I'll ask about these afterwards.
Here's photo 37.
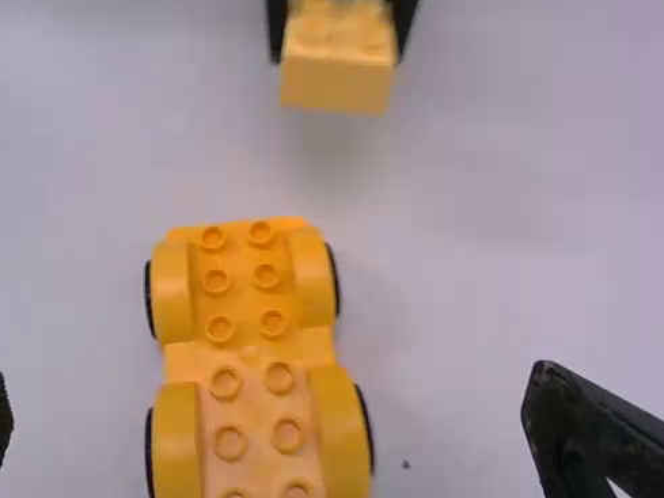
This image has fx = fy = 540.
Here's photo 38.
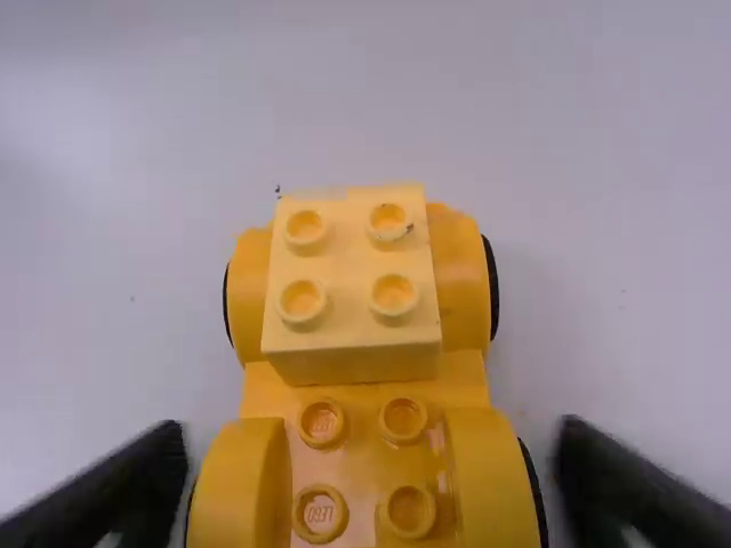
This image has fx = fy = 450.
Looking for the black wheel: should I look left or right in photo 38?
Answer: Right.
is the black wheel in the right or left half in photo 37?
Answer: Left.
